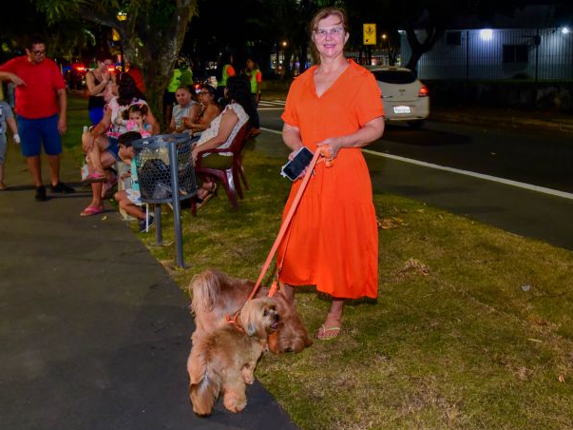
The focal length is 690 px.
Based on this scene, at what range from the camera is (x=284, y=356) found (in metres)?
4.27

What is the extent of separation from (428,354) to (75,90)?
155 feet

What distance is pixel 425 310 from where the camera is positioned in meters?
4.95

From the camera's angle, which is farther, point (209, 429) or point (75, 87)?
point (75, 87)

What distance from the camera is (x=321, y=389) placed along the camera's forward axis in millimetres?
3836

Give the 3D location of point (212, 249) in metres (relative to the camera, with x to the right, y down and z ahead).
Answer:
(-0.71, 0.33, 6.59)

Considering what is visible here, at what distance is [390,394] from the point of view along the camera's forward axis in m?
3.76

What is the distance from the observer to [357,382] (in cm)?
389

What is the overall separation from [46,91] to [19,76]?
0.37 meters

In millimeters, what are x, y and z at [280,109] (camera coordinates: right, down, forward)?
(-217, -3938, 26033)

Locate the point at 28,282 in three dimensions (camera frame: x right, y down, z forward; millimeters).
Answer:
(-2182, 568, 5821)

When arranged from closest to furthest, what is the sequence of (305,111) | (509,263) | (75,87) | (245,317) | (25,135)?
(245,317)
(305,111)
(509,263)
(25,135)
(75,87)

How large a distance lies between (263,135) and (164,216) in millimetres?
9213

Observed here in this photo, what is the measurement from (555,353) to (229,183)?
182 inches

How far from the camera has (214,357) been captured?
3381 mm

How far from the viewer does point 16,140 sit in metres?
9.25

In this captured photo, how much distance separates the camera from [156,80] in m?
10.3

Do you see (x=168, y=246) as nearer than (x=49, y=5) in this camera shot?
Yes

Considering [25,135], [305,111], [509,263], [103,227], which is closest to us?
[305,111]

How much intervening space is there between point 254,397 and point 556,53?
2461 cm

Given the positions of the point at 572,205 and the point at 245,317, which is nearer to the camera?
the point at 245,317

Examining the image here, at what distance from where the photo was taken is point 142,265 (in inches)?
243

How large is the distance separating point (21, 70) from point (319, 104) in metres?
6.11
